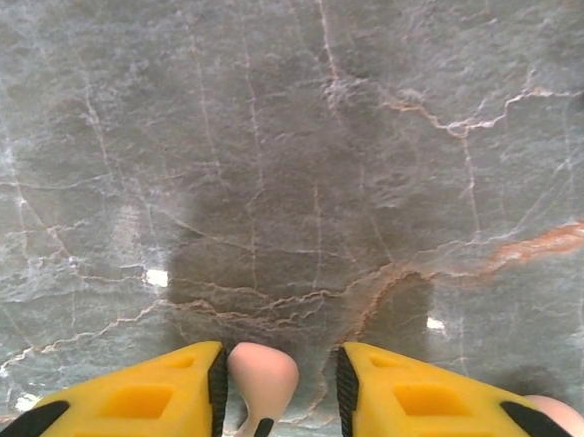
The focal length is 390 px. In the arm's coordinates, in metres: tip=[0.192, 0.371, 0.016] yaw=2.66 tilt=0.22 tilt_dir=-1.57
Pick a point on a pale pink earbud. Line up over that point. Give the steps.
Pale pink earbud: pixel (260, 375)
Spot straight below the gripper: (283, 358)
Offset right in the picture ≈ -0.004 m
Offset up in the picture ≈ 0.000 m
Picture right, in the arm's axes = (cos(yaw), sin(yaw)) = (cos(2.66), sin(2.66)) = (-0.886, 0.463)
Picture up, in the arm's axes = (-sin(yaw), cos(yaw)) = (-0.463, -0.886)
Move = offset right × picture right + offset up × picture up = -0.004 × (-0.886, 0.463) + 0.000 × (-0.463, -0.886) = (0.004, -0.002) m
Target = tip + move = (0.192, 0.371) + (0.004, -0.002) = (0.196, 0.369) m
Length of the move = √(0.004² + (-0.002)²) = 0.004 m
Lined up already (within 0.02 m)? 0.004 < 0.02, so yes
